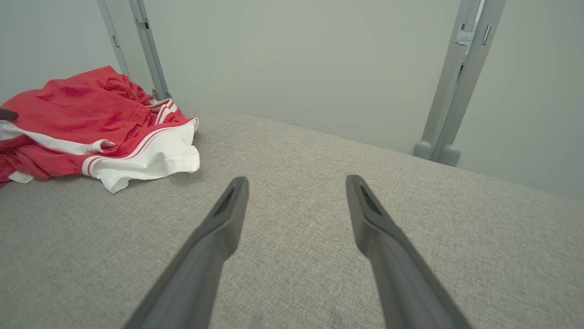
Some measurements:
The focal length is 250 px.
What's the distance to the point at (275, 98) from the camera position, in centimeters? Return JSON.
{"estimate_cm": 71.7}
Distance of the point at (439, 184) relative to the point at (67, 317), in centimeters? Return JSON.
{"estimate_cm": 33.5}
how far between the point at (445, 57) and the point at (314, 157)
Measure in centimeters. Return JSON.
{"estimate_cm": 40.2}
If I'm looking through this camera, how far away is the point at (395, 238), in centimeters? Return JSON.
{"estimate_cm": 7.7}
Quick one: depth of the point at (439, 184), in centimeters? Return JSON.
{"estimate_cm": 26.4}
